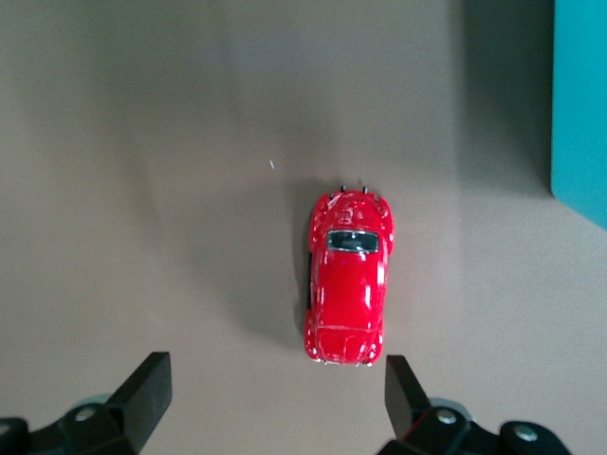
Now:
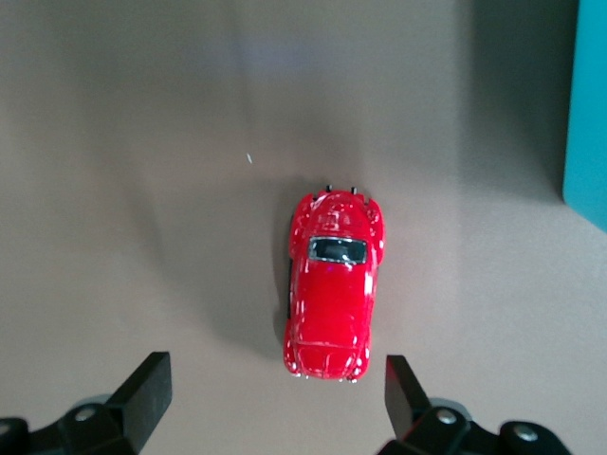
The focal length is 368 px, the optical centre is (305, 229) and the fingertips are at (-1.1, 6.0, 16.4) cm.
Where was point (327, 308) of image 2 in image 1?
[344, 294]
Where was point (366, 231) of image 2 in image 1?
[377, 225]
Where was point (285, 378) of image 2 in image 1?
[305, 365]
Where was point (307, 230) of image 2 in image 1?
[325, 225]
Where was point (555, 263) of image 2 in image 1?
[548, 252]
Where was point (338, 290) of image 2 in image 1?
[354, 278]
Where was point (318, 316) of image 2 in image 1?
[336, 301]
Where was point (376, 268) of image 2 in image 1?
[387, 258]
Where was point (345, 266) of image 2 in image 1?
[359, 256]
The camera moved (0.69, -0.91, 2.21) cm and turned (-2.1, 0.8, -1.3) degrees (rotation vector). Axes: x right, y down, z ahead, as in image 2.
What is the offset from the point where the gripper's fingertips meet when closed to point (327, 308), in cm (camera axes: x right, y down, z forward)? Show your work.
Match in image 1: (344, 294)
Lens distortion: small
Without the rotation = (344, 294) rotated by (2.1, -0.8, 1.3) degrees = (337, 281)
Parallax in y = 281 − 308 = -27 px
Pixels from centre = 281 − 229 = 52 px
Depth = (focal length × move down − pixels from centre × move ahead) ÷ parallax = (368 × (-0.91) − 52 × 2.21) ÷ (-27) = (-334.88 − 114.92) ÷ (-27) = -449.8 ÷ (-27) = 16.7 cm
Right of the camera = (x − centre x) × depth ÷ focal length = (327 − 305) × 16.7 ÷ 368 = 1.0 cm
Down from the camera = (y − centre y) × depth ÷ focal length = (308 − 229) × 16.7 ÷ 368 = 3.6 cm
Offset = (right, down, depth) − fingertips = (1.0, 3.6, 16.7) − (-1.1, 6.0, 16.4) = (2.1, -2.4, 0.3) cm
Between the fingers? no
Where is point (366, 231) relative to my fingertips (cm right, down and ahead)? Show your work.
Match in image 1: (377, 225)
Lens distortion: small
Without the rotation = (377, 225) rotated by (2.1, -0.8, 1.3) degrees = (372, 213)
Parallax in y = 213 − 231 = -18 px
Pixels from centre = 213 − 229 = -16 px
Depth = (focal length × move down − pixels from centre × move ahead) ÷ parallax = (368 × (-0.91) − (-16) × 2.21) ÷ (-18) = (-334.88 − (-35.36)) ÷ (-18) = -299.52 ÷ (-18) = 16.6 cm
Right of the camera = (x − centre x) × depth ÷ focal length = (366 − 305) × 16.6 ÷ 368 = 2.8 cm
Down from the camera = (y − centre y) × depth ÷ focal length = (231 − 229) × 16.6 ÷ 368 = 0.1 cm
Offset = (right, down, depth) − fingertips = (2.8, 0.1, 16.6) − (-1.1, 6.0, 16.4) = (3.9, -5.9, 0.2) cm
Between the fingers? no
